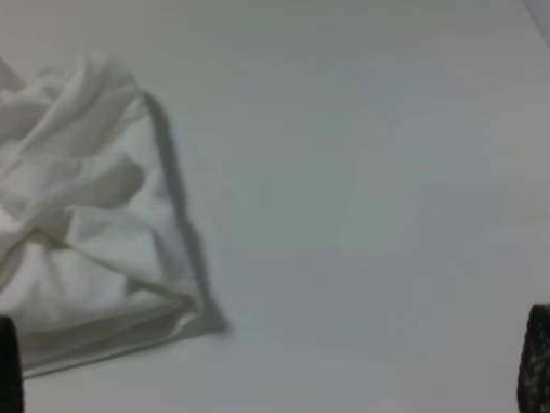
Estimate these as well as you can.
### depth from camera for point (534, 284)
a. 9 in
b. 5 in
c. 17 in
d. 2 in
c. 17 in

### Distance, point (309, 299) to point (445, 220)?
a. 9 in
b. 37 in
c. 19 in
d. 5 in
d. 5 in

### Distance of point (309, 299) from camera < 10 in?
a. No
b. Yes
a. No

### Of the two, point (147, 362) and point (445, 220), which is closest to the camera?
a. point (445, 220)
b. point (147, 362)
b. point (147, 362)

